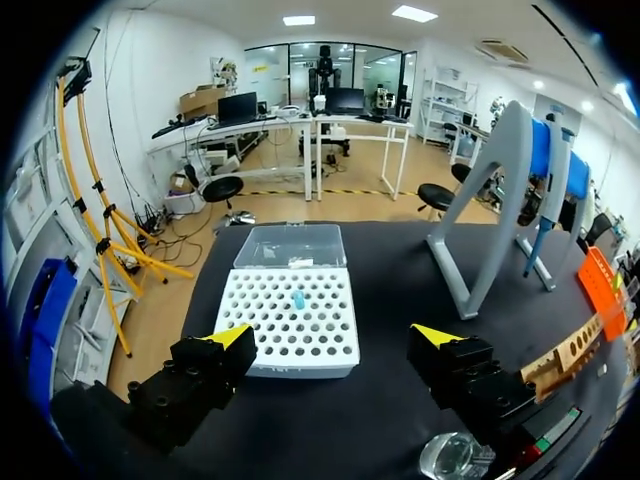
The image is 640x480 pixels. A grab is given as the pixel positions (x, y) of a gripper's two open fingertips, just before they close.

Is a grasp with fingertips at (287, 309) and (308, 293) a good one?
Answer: Yes

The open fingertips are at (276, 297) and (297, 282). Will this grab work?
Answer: No

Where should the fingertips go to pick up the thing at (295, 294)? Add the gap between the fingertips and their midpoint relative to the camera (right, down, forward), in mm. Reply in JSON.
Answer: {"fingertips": [[283, 306], [315, 295]], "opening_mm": 31, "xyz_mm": [-28, 46, 188]}

